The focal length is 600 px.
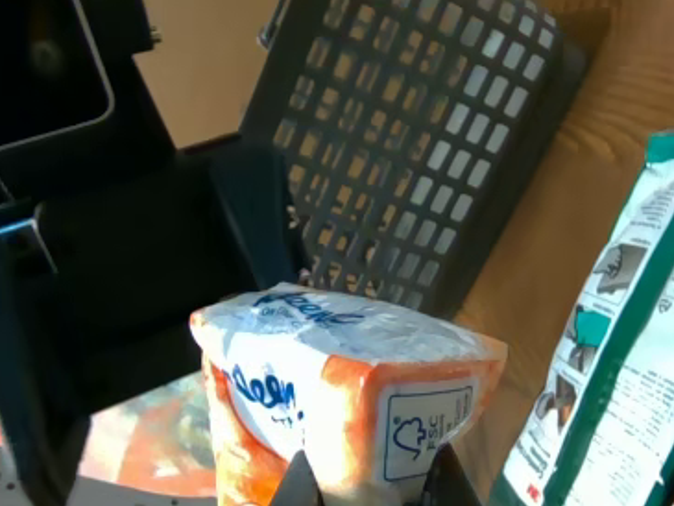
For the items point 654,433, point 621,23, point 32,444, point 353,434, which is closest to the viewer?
point 353,434

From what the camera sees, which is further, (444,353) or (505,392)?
(505,392)

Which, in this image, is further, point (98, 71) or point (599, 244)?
point (599, 244)

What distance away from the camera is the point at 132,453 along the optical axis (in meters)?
1.107

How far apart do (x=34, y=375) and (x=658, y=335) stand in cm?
30.5

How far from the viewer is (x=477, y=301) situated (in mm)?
587

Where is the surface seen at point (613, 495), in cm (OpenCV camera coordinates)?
(15.0, 13.1, 31.0)

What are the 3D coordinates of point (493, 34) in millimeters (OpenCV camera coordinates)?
(138, -191, 523)

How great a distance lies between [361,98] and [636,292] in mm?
282

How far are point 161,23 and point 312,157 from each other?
47.4cm

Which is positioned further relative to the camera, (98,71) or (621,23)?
(621,23)

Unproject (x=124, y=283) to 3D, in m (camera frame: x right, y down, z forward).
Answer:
(-0.065, 0.010, 0.188)

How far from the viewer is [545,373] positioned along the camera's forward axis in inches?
17.06

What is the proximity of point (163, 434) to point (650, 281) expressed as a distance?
3.167ft

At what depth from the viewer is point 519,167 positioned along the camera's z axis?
1.871 ft

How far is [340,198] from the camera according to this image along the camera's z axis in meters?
0.551

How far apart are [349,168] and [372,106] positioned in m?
0.058

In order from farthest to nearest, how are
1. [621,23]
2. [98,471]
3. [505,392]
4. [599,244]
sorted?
[98,471], [621,23], [505,392], [599,244]

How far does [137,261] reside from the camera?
18.7 centimetres

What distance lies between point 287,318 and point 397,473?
32 millimetres

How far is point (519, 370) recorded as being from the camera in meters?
0.467

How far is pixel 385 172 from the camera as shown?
21.59 inches

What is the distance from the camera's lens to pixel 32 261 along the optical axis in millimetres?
181
